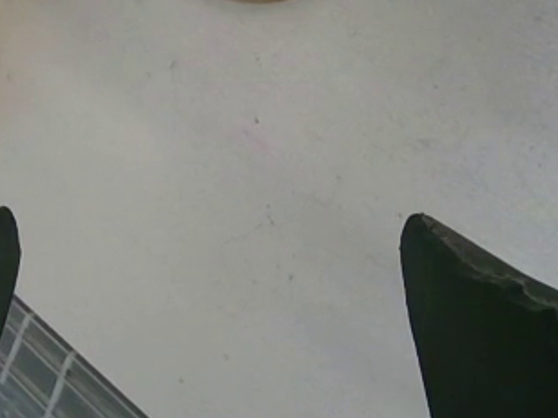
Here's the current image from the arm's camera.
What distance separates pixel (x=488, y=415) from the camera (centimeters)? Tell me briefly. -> Maybe 10.4 centimeters.
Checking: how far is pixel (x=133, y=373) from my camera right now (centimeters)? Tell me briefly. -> It's 45.8 centimeters away.
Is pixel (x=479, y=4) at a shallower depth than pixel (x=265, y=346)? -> Yes.
